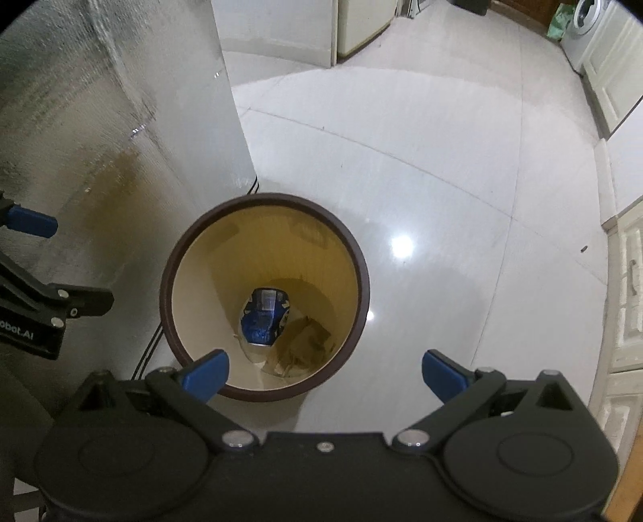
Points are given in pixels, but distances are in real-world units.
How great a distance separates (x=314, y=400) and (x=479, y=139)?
84.5cm

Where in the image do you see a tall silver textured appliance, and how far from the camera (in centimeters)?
(101, 133), 22.8 centimeters

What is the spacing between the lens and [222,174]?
0.509 m

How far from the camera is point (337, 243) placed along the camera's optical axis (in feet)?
1.235

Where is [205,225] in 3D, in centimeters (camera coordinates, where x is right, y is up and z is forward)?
(-15.8, 6.8, 35.8)

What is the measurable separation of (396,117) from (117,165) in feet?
2.459

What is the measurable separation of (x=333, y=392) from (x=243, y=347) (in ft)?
0.641

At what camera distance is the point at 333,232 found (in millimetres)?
369

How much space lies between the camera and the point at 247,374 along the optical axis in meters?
0.521

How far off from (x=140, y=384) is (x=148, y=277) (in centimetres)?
44.9

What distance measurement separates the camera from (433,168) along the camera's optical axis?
2.342 feet

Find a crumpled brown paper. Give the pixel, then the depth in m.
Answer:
[306,345], 0.567 m

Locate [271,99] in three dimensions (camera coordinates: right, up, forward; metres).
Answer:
(-0.176, 0.552, 0.795)

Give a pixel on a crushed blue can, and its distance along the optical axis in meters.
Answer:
(263, 321), 0.533 meters

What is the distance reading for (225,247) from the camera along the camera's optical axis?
1.368 ft

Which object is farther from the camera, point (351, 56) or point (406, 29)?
point (406, 29)

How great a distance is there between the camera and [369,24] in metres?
0.809

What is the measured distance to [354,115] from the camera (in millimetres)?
770

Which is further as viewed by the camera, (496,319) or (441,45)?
(441,45)

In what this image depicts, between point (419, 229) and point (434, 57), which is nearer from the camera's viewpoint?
point (419, 229)
